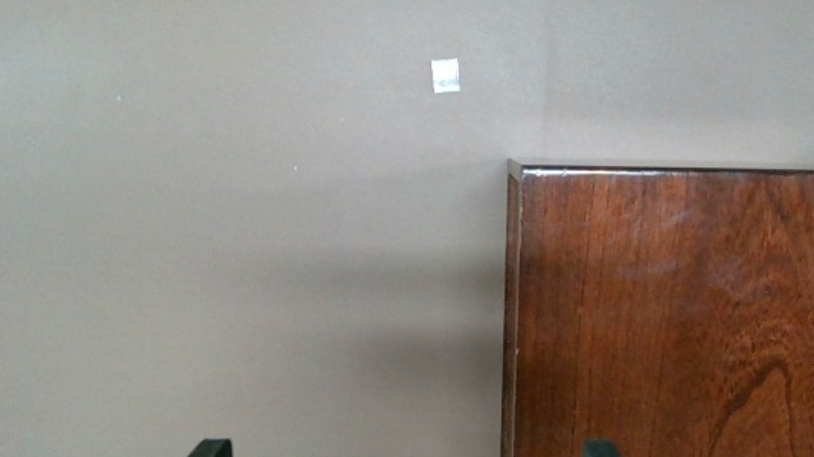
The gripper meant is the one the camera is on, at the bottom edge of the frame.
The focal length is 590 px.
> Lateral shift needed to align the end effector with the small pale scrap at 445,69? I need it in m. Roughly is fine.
0.01 meters right.
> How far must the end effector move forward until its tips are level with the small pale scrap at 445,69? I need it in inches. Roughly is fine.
16 inches.
